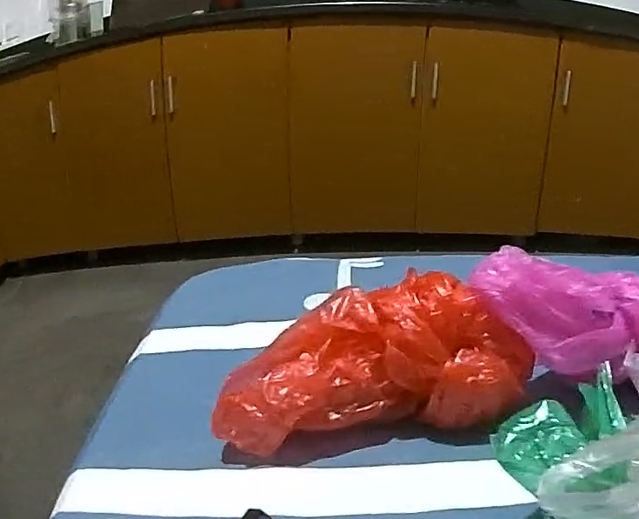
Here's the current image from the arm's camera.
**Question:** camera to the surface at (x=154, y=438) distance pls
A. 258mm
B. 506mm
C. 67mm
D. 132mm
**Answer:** A

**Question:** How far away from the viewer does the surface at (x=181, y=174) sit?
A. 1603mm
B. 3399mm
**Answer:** A

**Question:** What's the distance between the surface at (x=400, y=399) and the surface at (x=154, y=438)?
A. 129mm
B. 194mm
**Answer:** A

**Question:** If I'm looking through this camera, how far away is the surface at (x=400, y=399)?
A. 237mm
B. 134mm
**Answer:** A

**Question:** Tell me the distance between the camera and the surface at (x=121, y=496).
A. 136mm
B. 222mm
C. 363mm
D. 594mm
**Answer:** B

